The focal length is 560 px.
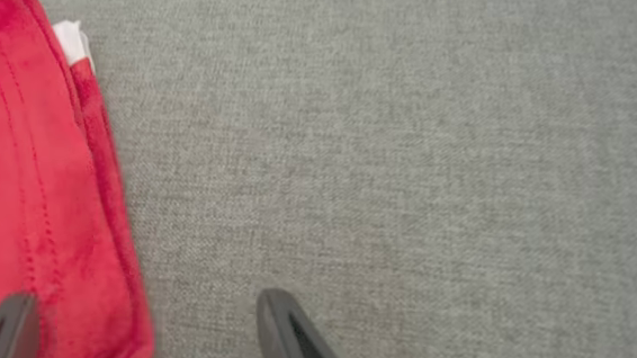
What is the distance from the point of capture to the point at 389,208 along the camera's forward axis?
136 millimetres

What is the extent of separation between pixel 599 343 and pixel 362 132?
0.227 ft

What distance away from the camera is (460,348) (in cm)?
11.6

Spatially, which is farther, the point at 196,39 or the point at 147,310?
the point at 196,39

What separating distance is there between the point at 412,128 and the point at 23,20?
115 mm

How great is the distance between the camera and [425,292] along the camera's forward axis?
0.124m

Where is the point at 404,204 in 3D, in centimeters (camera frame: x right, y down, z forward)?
(1.9, 0.6, 13.7)

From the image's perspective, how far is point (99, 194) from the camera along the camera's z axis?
13.6 cm

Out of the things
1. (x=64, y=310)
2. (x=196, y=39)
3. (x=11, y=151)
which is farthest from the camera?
(x=196, y=39)

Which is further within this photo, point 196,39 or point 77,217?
point 196,39

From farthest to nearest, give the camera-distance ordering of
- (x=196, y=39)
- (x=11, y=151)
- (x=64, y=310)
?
(x=196, y=39)
(x=11, y=151)
(x=64, y=310)

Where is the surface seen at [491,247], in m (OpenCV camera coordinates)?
(0.036, 0.015, 0.131)

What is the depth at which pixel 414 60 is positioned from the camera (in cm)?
16.7

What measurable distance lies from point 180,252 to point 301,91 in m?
0.058

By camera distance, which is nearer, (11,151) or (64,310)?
(64,310)

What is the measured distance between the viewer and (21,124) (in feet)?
0.457

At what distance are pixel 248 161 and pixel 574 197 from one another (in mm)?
73

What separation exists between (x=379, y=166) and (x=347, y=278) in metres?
0.032

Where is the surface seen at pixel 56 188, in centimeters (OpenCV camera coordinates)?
(-6.3, 0.1, 12.8)

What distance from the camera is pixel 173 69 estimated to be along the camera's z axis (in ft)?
0.547

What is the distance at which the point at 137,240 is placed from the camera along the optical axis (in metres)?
0.129

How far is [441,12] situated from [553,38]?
2.9 cm

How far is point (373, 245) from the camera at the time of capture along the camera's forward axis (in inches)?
5.13
